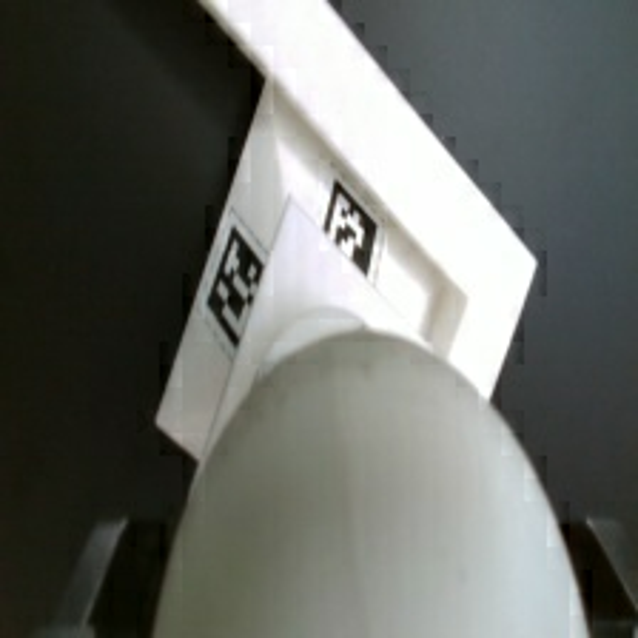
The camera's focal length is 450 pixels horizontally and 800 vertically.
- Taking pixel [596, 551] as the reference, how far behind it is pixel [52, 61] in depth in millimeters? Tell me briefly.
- Something like 81 millimetres.
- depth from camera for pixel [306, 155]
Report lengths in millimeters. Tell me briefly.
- 172 millimetres.
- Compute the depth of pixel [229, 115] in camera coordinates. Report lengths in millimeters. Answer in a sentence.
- It's roughly 177 millimetres from the lens.
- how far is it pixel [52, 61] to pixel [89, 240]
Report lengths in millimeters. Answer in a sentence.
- They're about 39 millimetres apart.
